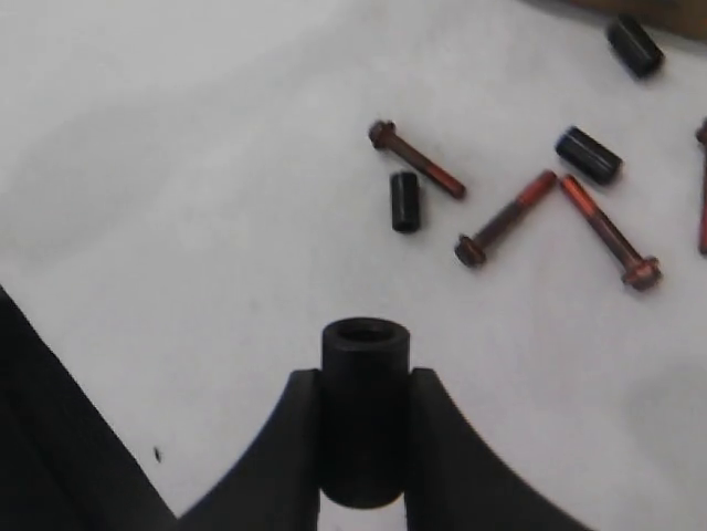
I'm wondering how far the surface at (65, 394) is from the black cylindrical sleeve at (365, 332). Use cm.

The 3D distance between the black cylindrical sleeve at (365, 332) and the surface at (65, 394) comes to 32.8 cm.

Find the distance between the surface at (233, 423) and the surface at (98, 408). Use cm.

In the real scene, the surface at (233, 423) and the surface at (98, 408) are separated by 9.9 cm, point to point.

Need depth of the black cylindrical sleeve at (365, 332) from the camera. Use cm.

From the viewpoint of this photo, the black cylindrical sleeve at (365, 332) is 11.4 cm away.

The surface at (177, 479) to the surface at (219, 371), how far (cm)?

The distance of the surface at (177, 479) from the surface at (219, 371) is about 6.5 cm.

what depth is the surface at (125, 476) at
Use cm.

From the viewpoint of this photo, the surface at (125, 476) is 33.1 cm away.

